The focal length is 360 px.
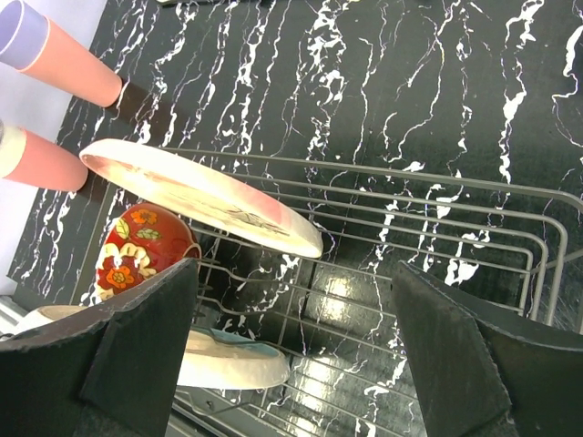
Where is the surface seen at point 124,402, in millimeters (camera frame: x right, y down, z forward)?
(-43, 45, 89)

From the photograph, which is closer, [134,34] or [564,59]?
[564,59]

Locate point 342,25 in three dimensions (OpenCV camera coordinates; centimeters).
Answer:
(5.6, -23.7, 42.4)

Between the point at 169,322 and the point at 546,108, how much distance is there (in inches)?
13.77

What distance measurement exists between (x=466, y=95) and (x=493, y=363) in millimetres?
334

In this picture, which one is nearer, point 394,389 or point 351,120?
point 394,389

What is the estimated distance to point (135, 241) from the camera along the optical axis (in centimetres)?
32.5

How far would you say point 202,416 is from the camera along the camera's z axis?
0.40 metres

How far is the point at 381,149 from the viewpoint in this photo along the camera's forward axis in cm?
36.8

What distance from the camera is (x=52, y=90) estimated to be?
646mm

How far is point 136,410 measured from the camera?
9.5cm

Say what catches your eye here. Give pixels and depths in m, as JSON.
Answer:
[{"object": "bowl", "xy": [141, 250], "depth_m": 0.325}]

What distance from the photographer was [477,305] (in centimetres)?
9.3

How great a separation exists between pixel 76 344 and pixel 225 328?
0.35 metres

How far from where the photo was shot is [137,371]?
0.10 m

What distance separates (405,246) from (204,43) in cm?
42.1

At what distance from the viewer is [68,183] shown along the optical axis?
1.840 ft

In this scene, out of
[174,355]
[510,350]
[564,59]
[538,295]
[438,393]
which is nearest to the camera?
[510,350]
